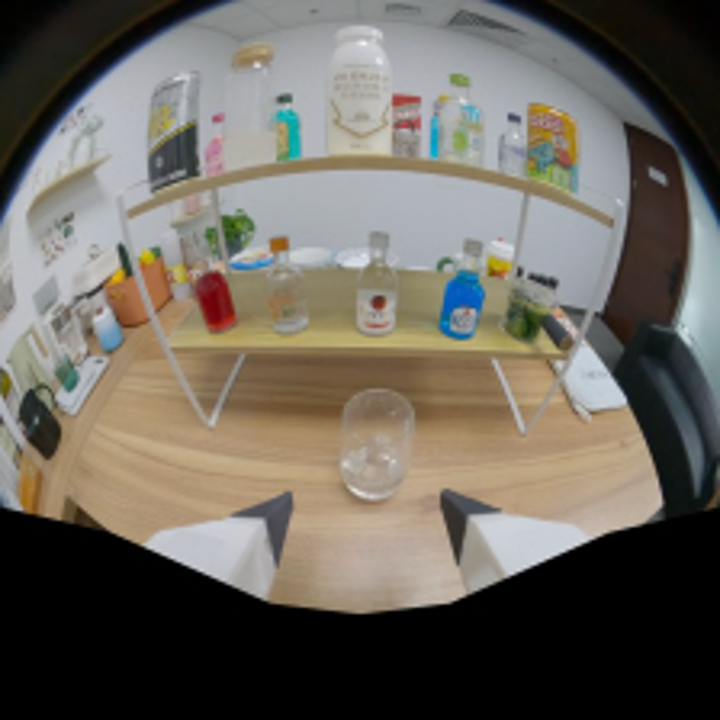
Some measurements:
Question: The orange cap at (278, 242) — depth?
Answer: about 9.0 in

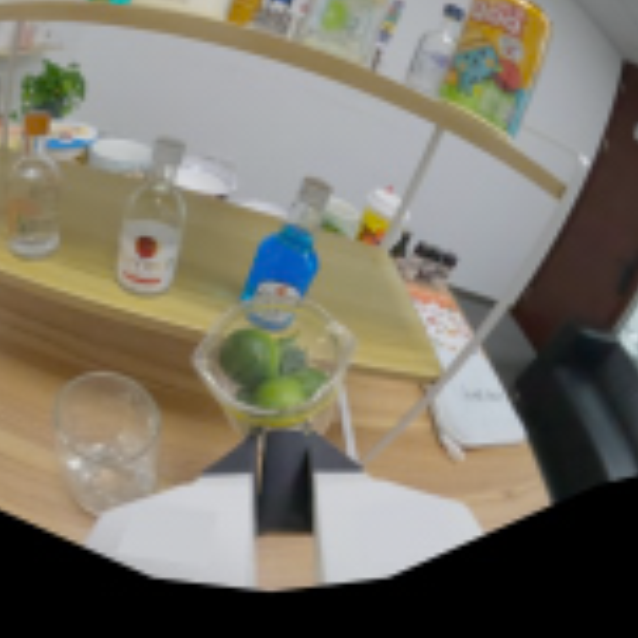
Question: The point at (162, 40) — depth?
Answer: about 53.6 in

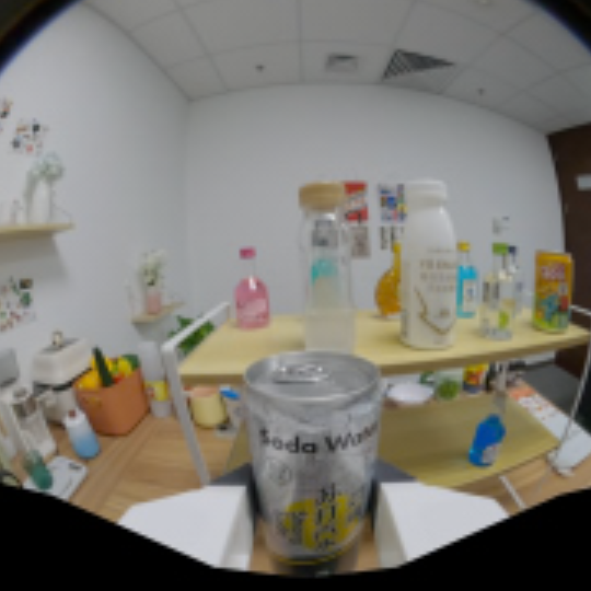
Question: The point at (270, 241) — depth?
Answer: about 80.3 in

